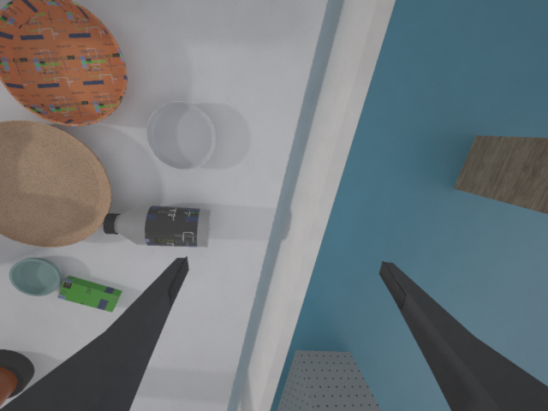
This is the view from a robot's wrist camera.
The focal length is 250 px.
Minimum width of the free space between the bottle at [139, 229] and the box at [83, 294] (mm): 110
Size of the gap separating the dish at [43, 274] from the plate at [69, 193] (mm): 28
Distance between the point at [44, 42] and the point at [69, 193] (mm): 191
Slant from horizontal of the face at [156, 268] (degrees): 0
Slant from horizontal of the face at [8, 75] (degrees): 76
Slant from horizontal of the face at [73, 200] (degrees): 0
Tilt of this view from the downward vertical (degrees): 20
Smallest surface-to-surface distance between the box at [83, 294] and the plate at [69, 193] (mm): 61
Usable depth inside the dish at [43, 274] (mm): 11
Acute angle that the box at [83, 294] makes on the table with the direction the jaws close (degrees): 26
